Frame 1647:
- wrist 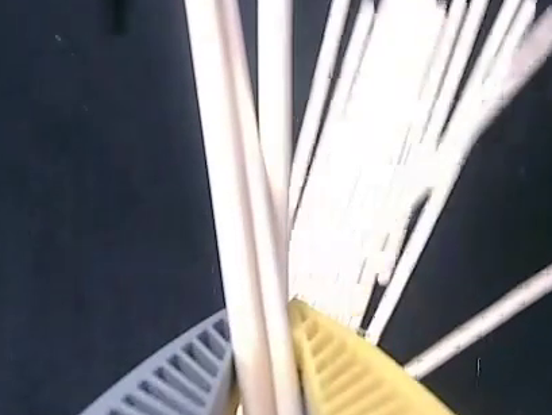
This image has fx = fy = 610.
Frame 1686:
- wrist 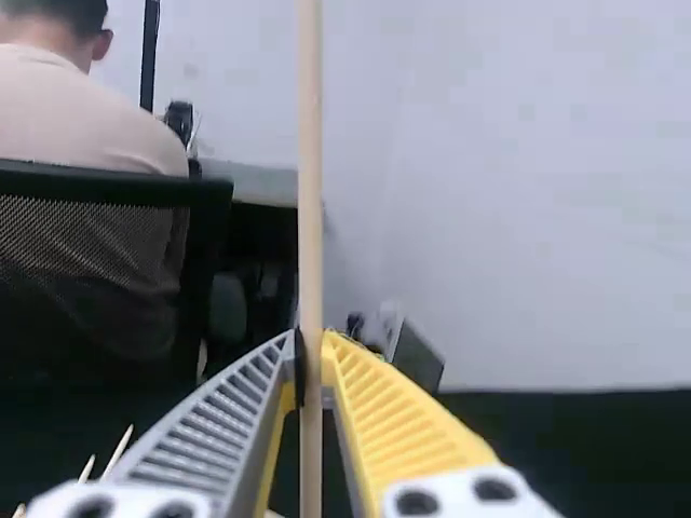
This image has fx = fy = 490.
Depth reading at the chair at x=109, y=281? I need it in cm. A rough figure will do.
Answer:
61cm
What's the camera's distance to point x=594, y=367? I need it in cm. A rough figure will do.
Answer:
85cm
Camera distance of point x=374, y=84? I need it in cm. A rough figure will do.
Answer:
168cm
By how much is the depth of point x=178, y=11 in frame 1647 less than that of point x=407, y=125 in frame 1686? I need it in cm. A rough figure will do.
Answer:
131cm
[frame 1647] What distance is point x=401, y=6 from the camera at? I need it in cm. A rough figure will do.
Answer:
27cm
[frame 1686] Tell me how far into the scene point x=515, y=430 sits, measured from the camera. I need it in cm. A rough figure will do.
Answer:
55cm
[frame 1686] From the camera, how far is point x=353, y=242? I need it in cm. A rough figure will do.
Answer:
184cm
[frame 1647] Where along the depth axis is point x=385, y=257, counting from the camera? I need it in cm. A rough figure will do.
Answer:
26cm
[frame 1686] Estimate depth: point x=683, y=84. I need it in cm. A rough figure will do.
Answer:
74cm
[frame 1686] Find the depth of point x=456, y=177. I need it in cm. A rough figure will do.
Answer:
132cm
